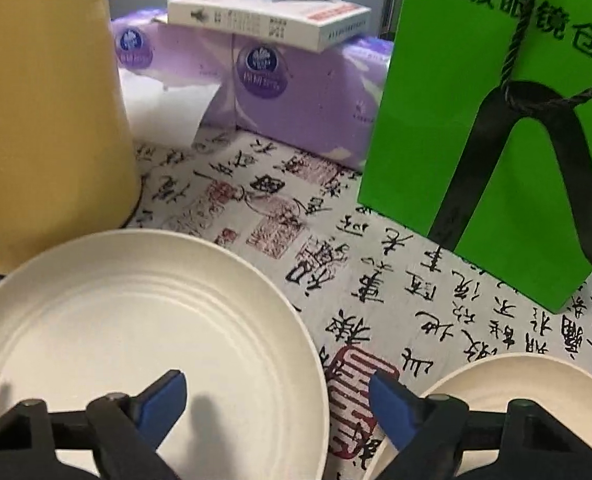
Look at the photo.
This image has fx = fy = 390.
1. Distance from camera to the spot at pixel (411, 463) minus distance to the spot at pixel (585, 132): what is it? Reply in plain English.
Close to -4.0 inches.
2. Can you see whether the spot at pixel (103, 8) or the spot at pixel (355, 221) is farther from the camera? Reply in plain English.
The spot at pixel (355, 221) is deeper.
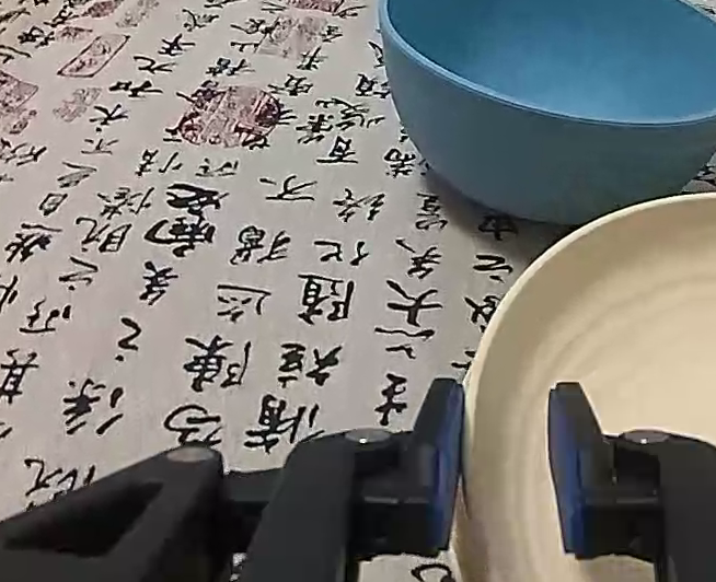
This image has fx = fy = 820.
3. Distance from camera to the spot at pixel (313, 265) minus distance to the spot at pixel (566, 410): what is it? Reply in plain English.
Close to 6.4 inches.
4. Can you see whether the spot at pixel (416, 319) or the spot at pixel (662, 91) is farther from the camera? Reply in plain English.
The spot at pixel (662, 91) is deeper.
